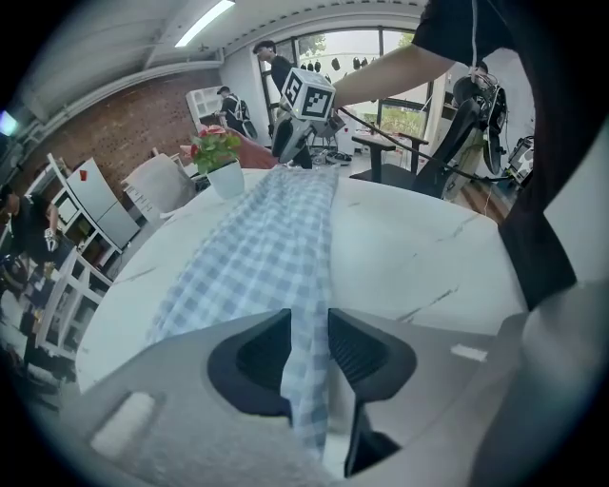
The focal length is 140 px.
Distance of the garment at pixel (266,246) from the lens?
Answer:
7.0 in
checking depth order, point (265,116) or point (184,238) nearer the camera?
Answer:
Point (184,238)
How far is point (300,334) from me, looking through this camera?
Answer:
4.3 in
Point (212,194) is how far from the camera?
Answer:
12.0 in
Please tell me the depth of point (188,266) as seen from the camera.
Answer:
6.5 in
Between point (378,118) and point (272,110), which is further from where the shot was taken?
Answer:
Point (272,110)
